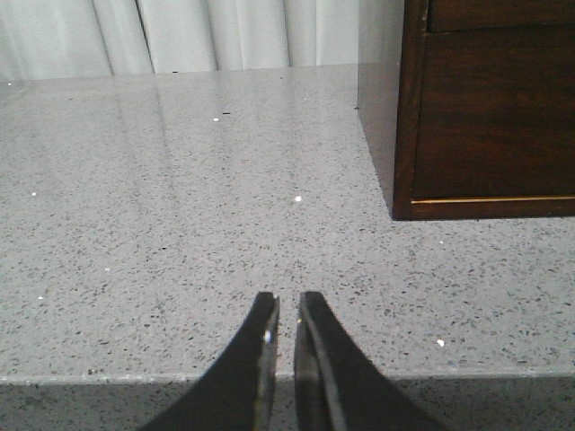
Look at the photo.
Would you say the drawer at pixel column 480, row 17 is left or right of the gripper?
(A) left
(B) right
B
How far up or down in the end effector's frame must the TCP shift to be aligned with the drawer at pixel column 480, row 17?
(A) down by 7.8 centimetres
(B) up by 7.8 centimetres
B
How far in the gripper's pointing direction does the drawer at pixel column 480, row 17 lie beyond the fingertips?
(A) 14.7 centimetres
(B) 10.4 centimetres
A
